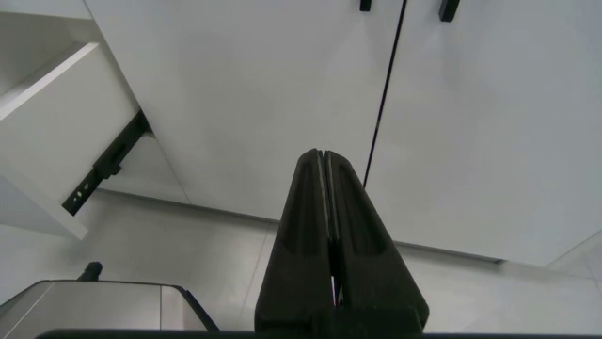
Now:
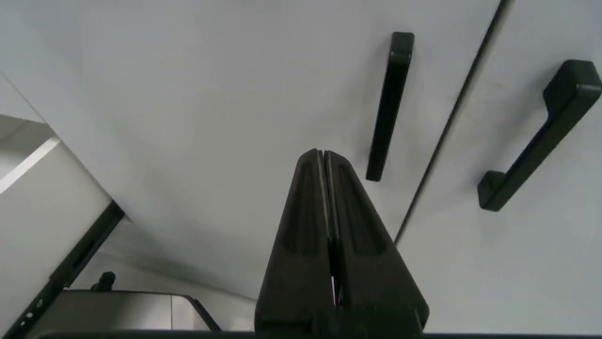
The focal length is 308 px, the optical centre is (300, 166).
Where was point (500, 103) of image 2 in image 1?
out of view
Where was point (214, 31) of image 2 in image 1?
out of view
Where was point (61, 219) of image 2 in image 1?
[100, 117]
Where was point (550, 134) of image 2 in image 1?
out of view
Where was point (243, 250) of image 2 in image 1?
[254, 150]
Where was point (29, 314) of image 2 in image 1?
[78, 194]
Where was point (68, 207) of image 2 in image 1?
[104, 108]
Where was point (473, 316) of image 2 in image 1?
[448, 180]
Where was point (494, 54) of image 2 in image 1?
out of view
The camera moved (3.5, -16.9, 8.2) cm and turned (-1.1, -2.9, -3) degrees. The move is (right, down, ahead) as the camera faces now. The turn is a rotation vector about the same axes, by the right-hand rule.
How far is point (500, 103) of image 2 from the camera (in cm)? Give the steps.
In image 1: out of view, so can't triangulate
Estimated depth: about 17.2 cm
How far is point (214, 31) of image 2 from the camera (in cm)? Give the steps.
In image 1: out of view, so can't triangulate
Estimated depth: about 18.8 cm
